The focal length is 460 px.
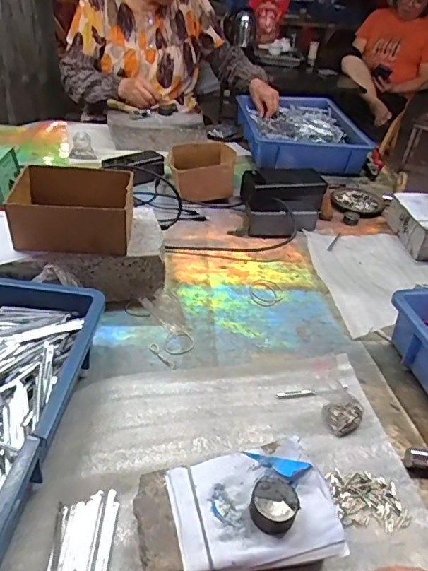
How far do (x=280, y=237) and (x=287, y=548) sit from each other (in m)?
0.55

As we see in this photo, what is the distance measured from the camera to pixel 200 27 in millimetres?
1296

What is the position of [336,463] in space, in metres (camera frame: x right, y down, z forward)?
(0.127, 0.185, 0.476)

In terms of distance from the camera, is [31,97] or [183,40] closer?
[183,40]

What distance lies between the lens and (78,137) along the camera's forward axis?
1015 mm

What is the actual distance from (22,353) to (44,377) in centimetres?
4.3

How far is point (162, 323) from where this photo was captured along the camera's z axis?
619mm

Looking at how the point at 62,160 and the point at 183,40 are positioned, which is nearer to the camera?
the point at 62,160

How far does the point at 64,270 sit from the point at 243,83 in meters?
0.94

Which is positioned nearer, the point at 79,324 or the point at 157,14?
the point at 79,324

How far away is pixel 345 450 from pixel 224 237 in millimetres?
439

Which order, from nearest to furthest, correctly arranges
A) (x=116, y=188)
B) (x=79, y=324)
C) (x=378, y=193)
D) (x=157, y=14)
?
1. (x=79, y=324)
2. (x=116, y=188)
3. (x=378, y=193)
4. (x=157, y=14)

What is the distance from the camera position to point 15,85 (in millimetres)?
1605

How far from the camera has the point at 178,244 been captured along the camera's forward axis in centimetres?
77.9

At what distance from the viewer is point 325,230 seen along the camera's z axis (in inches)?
34.13

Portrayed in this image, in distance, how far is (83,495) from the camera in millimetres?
419

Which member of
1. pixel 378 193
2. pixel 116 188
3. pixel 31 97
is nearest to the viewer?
pixel 116 188

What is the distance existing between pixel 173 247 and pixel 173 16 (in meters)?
0.82

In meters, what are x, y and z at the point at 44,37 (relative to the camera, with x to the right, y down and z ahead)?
(-0.589, -0.859, 1.589)

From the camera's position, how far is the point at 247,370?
567 mm

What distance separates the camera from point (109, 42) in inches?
48.94

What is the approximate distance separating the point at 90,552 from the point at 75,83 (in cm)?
122.0

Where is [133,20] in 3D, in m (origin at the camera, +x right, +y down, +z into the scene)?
(-0.215, -0.711, 1.231)
